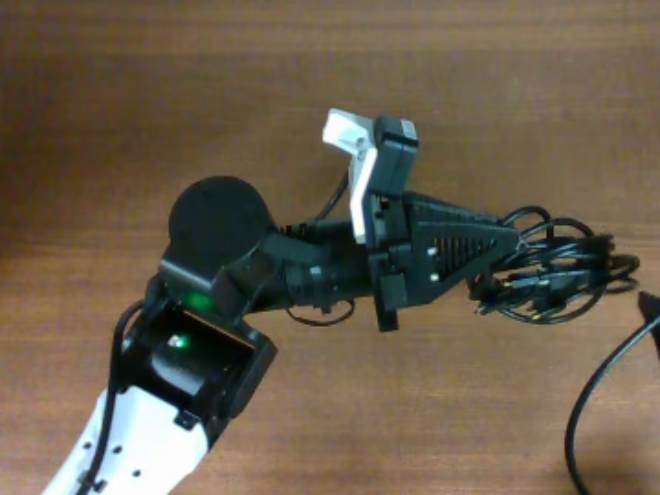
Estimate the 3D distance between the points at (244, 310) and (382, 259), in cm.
10.8
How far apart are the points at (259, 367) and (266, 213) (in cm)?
11.8
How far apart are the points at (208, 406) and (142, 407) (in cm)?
3.9
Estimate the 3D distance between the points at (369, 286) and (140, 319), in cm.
15.0
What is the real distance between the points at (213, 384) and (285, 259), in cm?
9.0
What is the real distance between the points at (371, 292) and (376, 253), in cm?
5.2
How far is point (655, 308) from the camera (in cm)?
62.6
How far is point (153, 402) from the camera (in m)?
0.500
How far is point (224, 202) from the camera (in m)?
0.481
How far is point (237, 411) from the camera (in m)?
0.536
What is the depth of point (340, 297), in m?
0.558
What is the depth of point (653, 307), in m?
0.629
